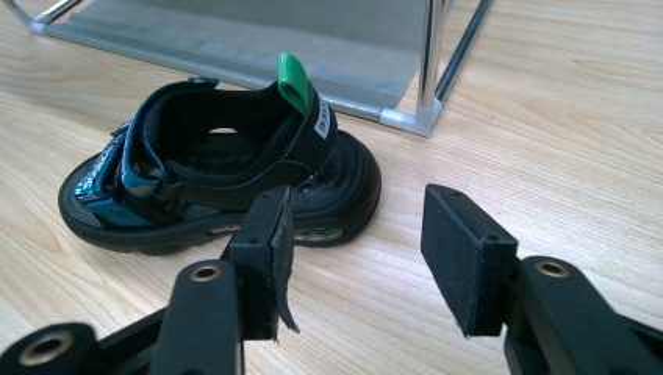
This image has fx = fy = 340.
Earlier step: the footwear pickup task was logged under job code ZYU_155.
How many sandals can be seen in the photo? Just one
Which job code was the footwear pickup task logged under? The task was logged under job code ZYU_155.
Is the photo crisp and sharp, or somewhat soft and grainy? It is somewhat soft and grainy, though the main objects are still clear.
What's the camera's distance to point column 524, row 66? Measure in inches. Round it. Point column 524, row 66 lies at roughly 10 in from the camera.
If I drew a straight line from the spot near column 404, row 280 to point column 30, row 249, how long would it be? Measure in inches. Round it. The distance separating the spot near column 404, row 280 and point column 30, row 249 is roughly 10 in.
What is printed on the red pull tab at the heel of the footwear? The pull tab at the heel is green, not red.
